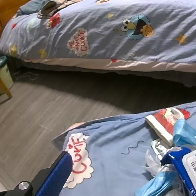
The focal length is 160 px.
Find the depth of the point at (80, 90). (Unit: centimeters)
around 100.6 cm
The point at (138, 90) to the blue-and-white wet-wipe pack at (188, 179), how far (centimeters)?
around 71.3 cm
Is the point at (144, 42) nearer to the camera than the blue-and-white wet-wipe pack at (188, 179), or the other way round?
the blue-and-white wet-wipe pack at (188, 179)
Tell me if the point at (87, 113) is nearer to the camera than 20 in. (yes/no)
no
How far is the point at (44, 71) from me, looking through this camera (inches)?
around 54.2 in
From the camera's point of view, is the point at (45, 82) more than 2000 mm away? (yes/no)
no
